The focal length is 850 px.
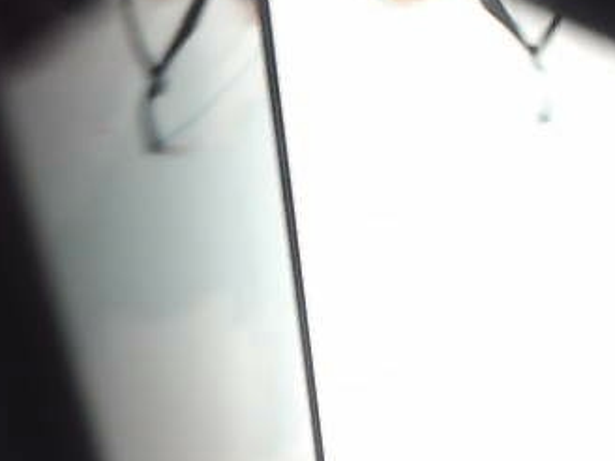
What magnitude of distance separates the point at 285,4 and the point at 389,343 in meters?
0.129

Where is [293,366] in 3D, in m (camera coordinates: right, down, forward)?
(-0.004, 0.043, 0.268)

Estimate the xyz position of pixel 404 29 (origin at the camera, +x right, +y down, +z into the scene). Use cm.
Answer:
(4.1, -8.4, 36.1)

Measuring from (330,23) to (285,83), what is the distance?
0.142ft

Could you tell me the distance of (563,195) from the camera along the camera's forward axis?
39.2cm

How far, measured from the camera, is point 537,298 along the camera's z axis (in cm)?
34.8

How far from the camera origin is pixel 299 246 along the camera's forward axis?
0.276 m

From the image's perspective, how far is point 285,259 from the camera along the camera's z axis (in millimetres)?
276

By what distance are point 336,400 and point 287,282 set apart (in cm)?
4.1

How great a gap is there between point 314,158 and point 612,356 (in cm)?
16.9

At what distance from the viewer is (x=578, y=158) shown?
0.415m

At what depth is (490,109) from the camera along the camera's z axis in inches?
15.01

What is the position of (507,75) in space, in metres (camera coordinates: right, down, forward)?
(0.094, -0.073, 0.402)

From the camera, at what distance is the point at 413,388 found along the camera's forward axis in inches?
11.14

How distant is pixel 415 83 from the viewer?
13.84 inches

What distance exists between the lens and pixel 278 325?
271 millimetres

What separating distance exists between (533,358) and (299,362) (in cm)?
11.3

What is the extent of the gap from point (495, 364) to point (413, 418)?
5.3cm
